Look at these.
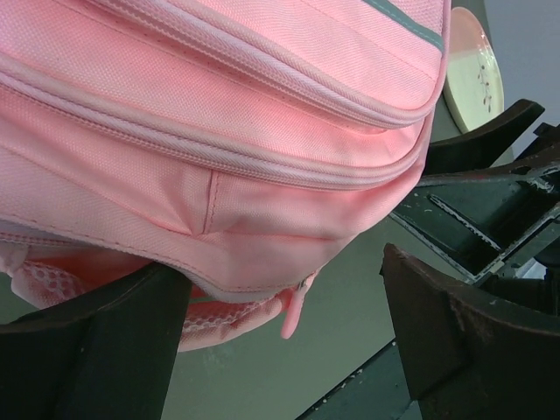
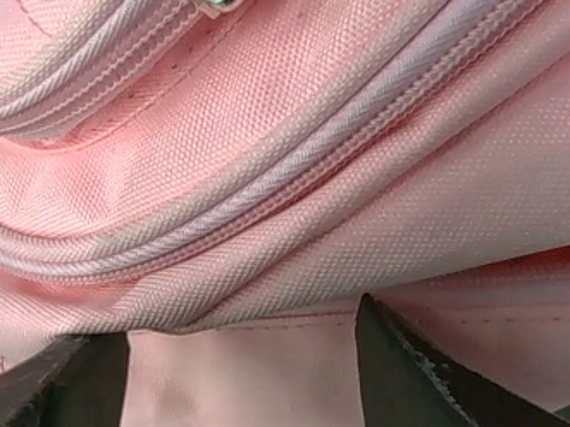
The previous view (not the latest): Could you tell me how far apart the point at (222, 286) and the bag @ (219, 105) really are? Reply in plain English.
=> It's about 5.7 cm.
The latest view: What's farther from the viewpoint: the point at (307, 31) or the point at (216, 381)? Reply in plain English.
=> I'd go with the point at (216, 381).
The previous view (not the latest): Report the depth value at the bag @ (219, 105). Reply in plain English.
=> It's about 9.4 cm away.
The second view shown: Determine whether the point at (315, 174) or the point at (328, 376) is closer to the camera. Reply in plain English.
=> The point at (315, 174), by the look of it.
